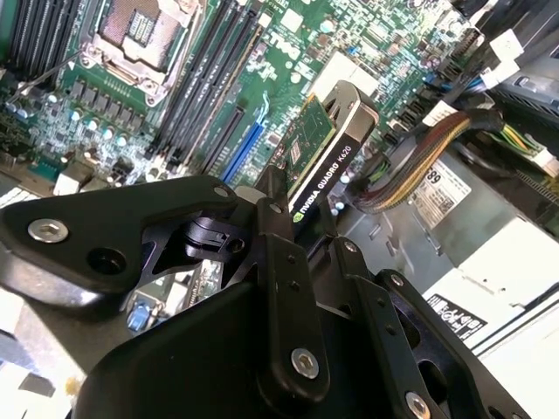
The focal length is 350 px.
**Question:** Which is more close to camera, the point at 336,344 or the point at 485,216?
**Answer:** point at 336,344

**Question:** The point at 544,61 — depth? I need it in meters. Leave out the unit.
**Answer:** 0.22

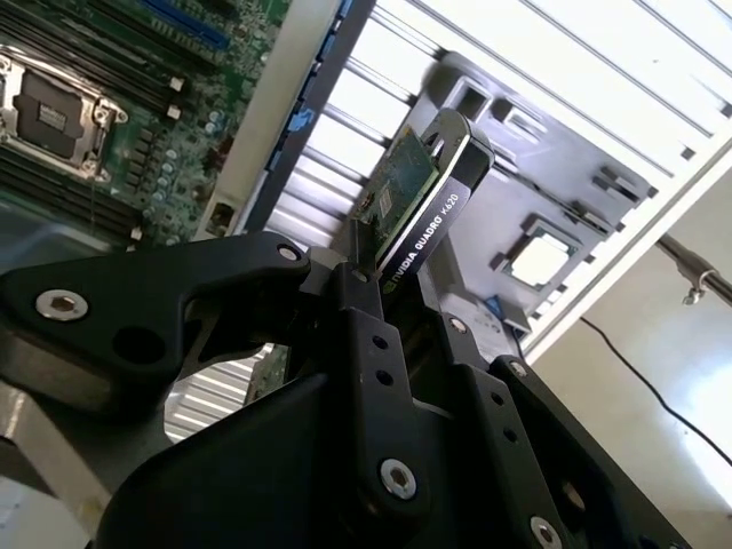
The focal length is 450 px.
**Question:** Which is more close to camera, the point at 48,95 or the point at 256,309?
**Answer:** point at 256,309

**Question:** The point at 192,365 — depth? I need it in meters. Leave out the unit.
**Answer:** 0.09

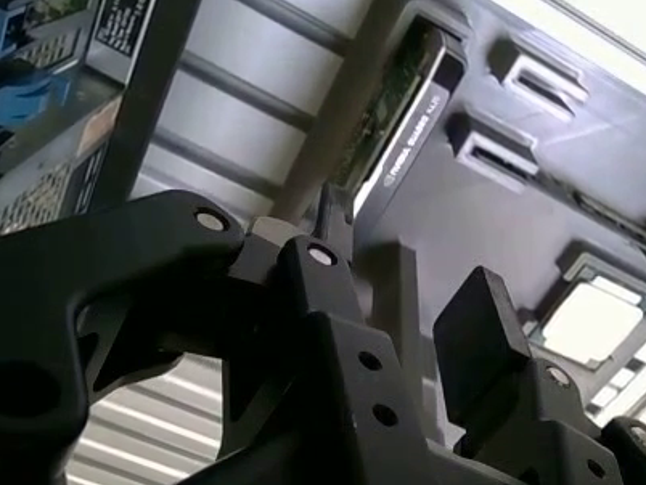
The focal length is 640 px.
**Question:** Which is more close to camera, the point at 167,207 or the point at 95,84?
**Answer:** point at 167,207

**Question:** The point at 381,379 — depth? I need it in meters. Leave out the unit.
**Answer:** 0.08

